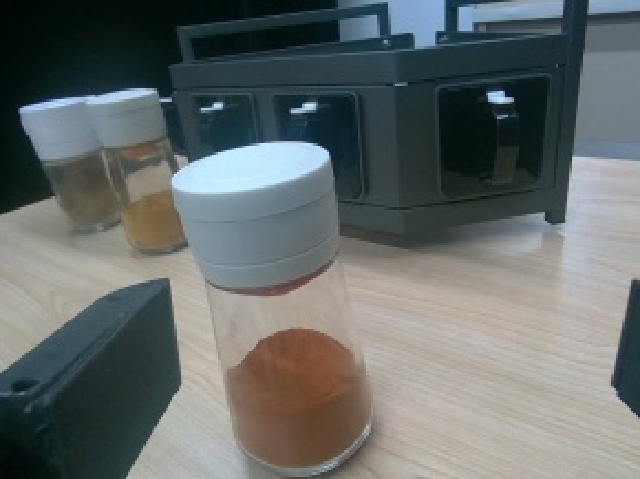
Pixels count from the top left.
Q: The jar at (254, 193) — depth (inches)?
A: The jar at (254, 193) sits about 6.6 inches away.
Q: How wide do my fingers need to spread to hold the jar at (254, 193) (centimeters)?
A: Around 5.7 centimeters, I'd say.
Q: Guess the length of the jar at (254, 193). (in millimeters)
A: Estimated 151 millimeters.
